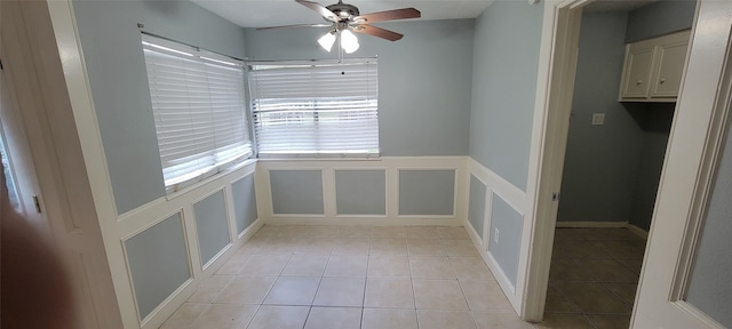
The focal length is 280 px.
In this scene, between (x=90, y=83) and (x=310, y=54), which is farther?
(x=310, y=54)

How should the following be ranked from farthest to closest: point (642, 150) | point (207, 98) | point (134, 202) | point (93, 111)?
point (642, 150)
point (207, 98)
point (134, 202)
point (93, 111)

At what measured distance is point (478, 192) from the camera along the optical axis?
290 cm

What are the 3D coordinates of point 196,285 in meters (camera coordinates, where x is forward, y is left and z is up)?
(2.32, 1.38, -0.98)

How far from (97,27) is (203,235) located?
162 centimetres

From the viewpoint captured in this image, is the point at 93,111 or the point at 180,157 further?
the point at 180,157

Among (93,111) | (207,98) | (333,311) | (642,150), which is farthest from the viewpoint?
(642,150)

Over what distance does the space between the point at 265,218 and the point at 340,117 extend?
160 centimetres

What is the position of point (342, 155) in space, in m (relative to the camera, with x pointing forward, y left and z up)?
(3.38, 0.28, 0.10)

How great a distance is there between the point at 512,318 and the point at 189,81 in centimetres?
298

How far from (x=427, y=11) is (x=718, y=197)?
2.49 m

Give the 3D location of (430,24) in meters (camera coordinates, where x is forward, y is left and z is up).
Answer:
(2.96, -0.67, 1.46)

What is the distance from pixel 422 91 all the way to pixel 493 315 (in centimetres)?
220

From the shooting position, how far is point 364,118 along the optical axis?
10.8ft

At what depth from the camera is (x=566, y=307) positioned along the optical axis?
2043mm

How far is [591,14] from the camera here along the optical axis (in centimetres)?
286

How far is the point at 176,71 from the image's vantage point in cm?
212

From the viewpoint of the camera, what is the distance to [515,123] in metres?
2.03

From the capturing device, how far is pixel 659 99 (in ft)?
8.47

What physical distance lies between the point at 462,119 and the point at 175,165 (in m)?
2.76

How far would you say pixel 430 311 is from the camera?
2039 millimetres

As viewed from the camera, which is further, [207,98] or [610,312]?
[207,98]

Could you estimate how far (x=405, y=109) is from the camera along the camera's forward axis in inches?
126
